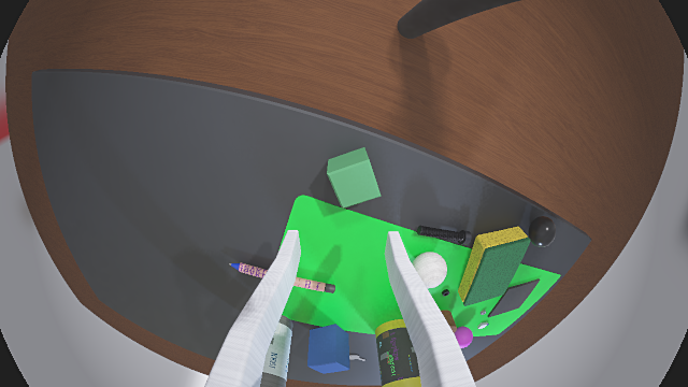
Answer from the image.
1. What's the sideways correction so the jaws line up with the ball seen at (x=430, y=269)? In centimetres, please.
Maybe 8.6 cm right.
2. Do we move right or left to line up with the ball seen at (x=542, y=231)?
Right, that's it.
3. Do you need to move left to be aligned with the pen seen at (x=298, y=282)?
yes
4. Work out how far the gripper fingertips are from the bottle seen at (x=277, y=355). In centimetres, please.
Estimated at 21.9 cm.
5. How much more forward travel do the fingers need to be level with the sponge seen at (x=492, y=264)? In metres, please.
Looks like 0.039 m.
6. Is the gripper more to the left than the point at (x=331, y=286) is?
no
